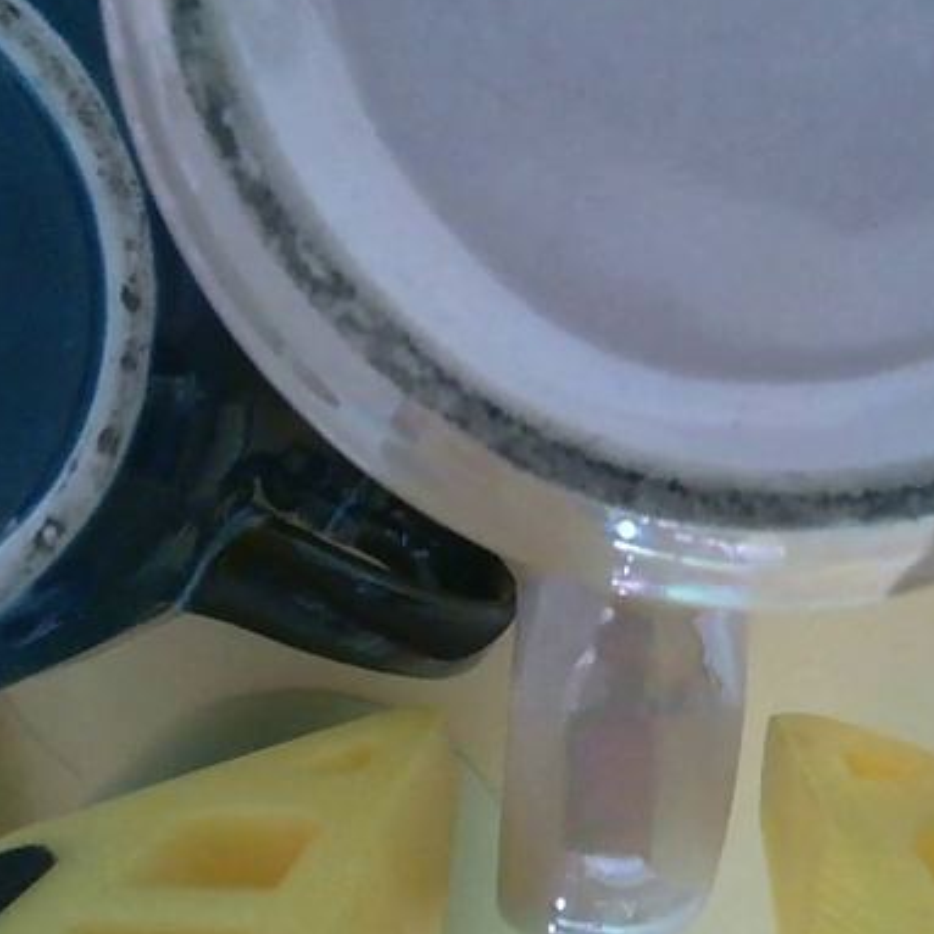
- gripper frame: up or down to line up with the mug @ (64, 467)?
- Up.
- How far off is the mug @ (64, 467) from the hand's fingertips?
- Approximately 58 mm.
